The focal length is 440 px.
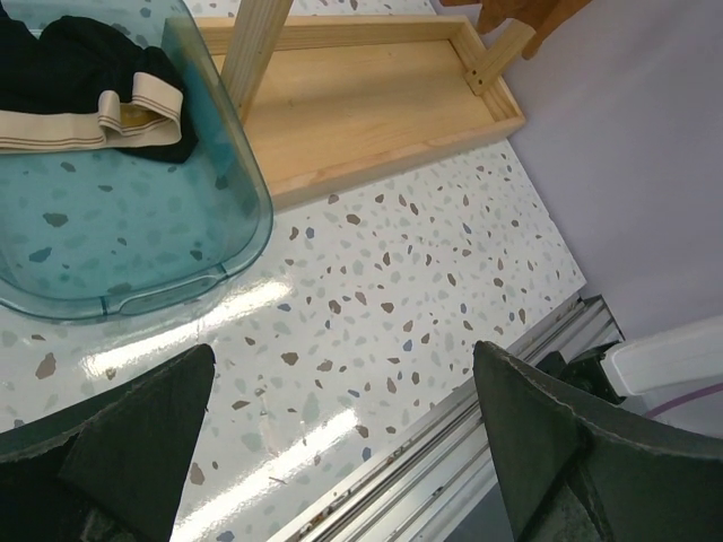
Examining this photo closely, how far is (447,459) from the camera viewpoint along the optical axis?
1.807ft

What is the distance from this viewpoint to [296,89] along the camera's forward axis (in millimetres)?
616

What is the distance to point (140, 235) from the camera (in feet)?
1.486

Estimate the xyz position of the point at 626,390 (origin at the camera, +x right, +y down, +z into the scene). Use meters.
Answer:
(0.303, 0.136, 0.514)

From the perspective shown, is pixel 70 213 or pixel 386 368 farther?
pixel 386 368

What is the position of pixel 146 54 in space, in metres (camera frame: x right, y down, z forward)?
(-0.240, -0.238, 0.470)

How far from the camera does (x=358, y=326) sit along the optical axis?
55.0 cm

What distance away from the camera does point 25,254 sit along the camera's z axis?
1.301 feet

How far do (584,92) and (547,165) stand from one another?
0.458ft

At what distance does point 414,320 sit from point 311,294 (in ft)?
0.495

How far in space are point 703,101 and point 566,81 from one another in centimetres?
20.5

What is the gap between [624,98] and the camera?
0.693m

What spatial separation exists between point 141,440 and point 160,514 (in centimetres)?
2.4

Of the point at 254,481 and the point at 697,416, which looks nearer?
the point at 254,481

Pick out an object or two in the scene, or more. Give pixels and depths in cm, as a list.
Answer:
- bin (113, 215): 44.6 cm

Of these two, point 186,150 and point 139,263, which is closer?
point 139,263

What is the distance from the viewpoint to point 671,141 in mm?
664

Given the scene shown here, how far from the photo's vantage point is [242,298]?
486mm
